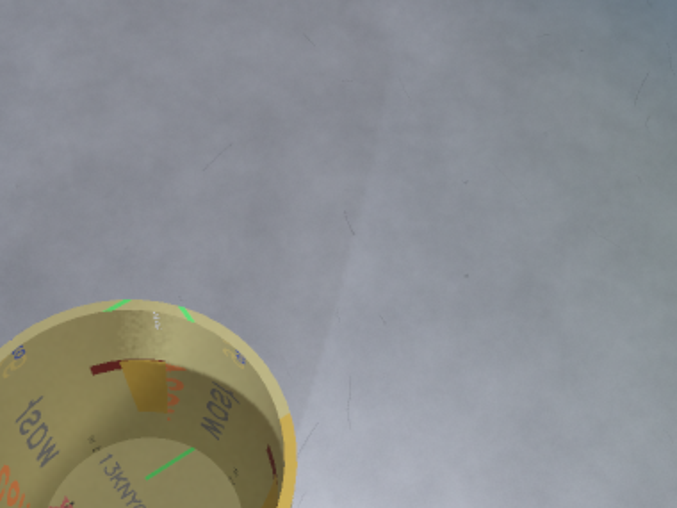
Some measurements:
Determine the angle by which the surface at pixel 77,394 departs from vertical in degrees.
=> 10
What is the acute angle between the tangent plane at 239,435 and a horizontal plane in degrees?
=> 77
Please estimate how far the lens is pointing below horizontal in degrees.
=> 59
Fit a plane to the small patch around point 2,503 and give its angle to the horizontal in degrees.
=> 78
